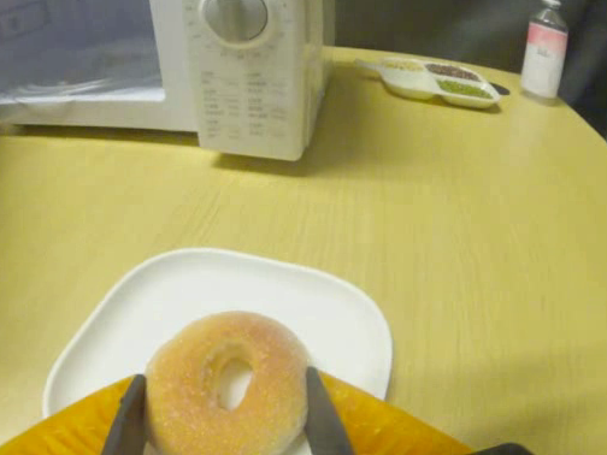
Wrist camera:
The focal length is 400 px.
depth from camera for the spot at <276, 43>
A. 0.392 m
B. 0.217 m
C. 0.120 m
B
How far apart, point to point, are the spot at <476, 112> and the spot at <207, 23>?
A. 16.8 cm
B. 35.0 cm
B
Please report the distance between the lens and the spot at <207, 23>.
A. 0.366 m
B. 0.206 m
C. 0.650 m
B
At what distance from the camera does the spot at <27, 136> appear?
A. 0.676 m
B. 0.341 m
B
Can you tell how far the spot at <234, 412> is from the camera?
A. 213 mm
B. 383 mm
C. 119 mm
C
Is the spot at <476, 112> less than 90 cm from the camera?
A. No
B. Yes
B
